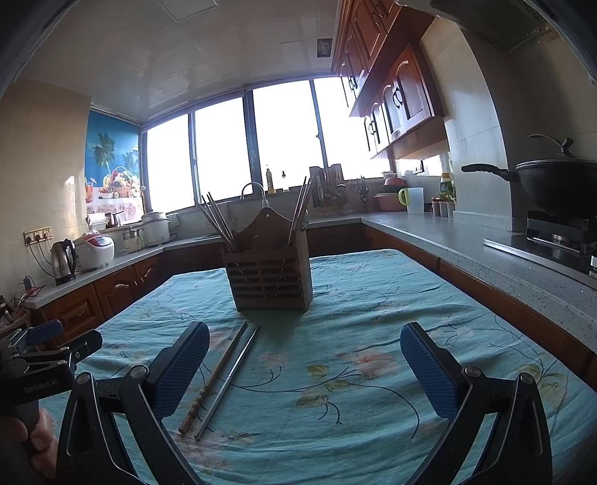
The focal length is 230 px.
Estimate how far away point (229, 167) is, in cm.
206.2
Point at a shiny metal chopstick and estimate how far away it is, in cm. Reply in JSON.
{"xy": [212, 410], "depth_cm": 17.7}
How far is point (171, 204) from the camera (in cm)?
213.5
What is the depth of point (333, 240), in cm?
141.5
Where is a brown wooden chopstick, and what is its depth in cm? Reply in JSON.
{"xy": [204, 393], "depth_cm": 20.1}
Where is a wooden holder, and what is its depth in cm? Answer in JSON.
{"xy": [270, 275], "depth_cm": 39.0}
